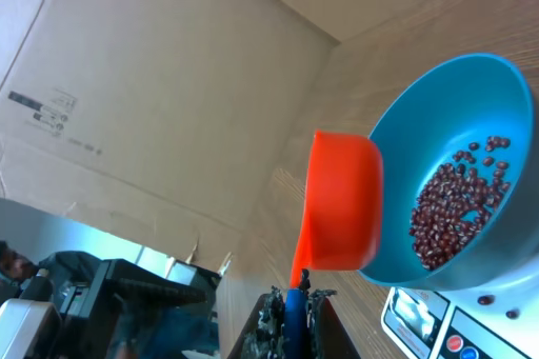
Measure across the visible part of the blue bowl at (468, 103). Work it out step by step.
Actual span ≈ 15.1 cm
Edge pixels: (459, 289), (474, 54)
Span in the image = √((474 - 459)² + (289 - 54)²) = 235 px
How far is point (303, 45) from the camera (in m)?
0.931
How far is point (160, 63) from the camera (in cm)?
83.3
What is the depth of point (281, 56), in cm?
92.1
